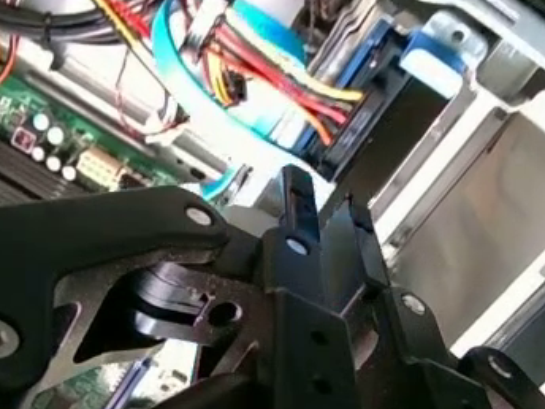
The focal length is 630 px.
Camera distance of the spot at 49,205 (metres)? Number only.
0.097

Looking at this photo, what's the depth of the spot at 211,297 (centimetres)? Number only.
11.0

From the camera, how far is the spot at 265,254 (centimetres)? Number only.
11.5

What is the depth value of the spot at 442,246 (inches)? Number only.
12.0

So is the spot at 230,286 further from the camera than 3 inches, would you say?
Yes.

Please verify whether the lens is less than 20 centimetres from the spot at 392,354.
Yes.

